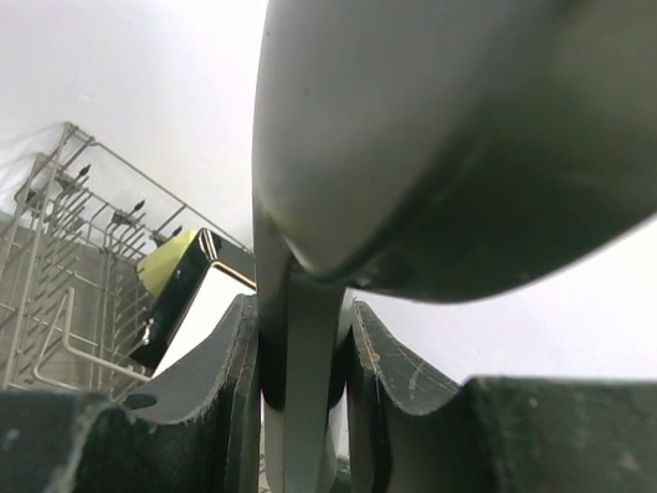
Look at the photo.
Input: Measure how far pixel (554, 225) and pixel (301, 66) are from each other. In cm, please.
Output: About 4.5 cm.
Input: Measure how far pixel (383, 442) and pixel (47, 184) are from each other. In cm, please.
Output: About 78.3 cm.
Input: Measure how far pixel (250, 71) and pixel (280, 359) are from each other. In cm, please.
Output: About 71.1 cm.
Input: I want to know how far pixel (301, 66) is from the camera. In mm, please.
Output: About 78 mm.
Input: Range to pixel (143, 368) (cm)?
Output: About 63.9 cm.
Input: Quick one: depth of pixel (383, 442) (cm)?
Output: About 7.4 cm.
